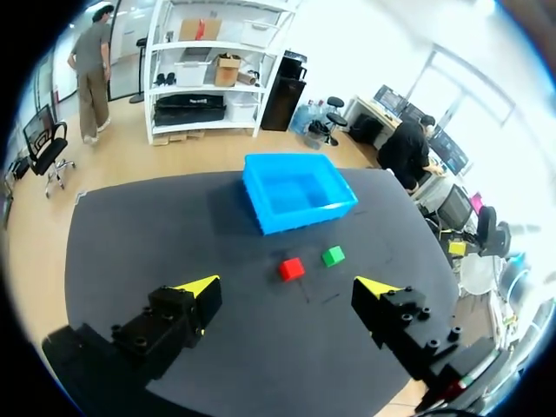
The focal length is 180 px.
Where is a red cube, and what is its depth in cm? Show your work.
Position in the image: (291, 268)
Endpoints: (280, 273), (302, 265)
Size in the image = √((302 − 280)² + (273 − 265)²) = 23 px
Actual size ≈ 4.1 cm
Distance from the camera = focal length × actual size ÷ size in the image = 180 × 4.1 ÷ 23 = 32.1 cm
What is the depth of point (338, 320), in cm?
29.3
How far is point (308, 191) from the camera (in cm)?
47.0
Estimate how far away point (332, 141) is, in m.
2.329
